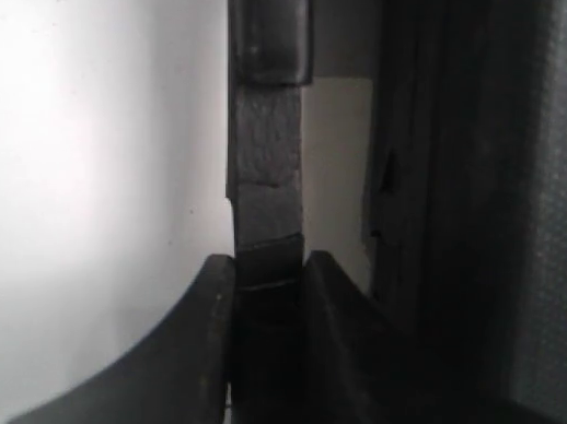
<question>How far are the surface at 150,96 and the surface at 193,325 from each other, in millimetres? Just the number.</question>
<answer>68</answer>
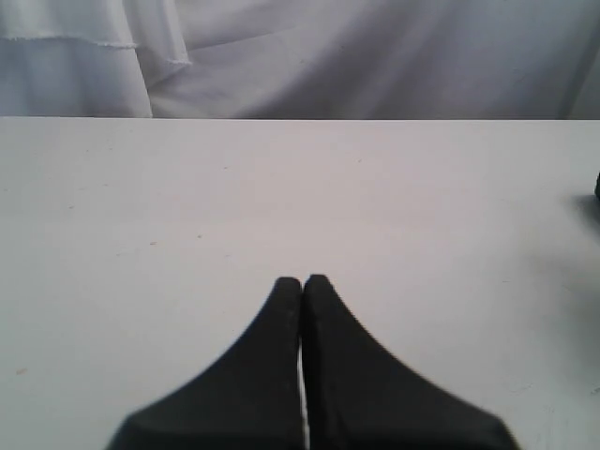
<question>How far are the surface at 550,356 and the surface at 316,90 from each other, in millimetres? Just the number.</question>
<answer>643</answer>
